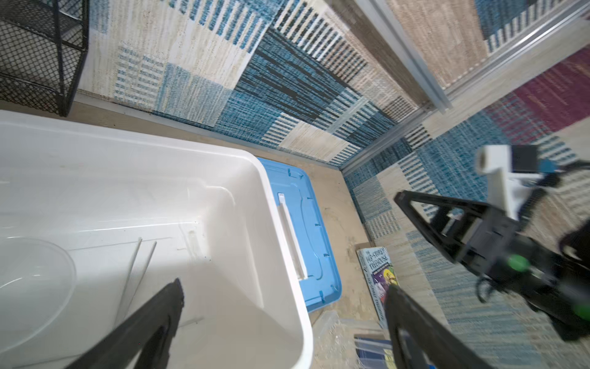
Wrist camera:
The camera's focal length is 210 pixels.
the white bin near (127, 178) camera depth - 23.4 cm
depth offset the spot at pixel (446, 144) relative to the spot at pixel (190, 271) - 29.7 cm
the spot at pixel (353, 27) depth from viewpoint - 40.4 cm
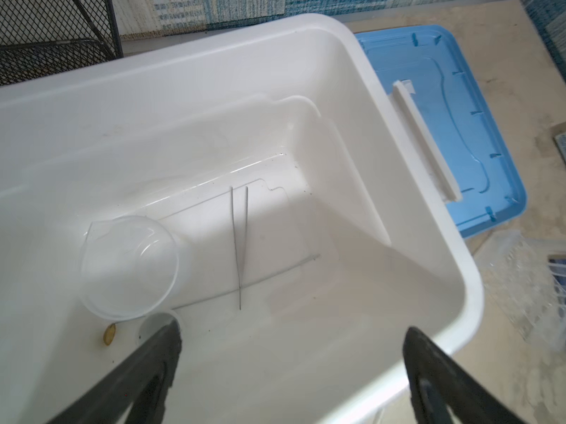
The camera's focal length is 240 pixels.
the spot at pixel (333, 243) camera depth - 32.0 cm
the open white bin near (185, 55) depth from viewpoint - 15.5 cm
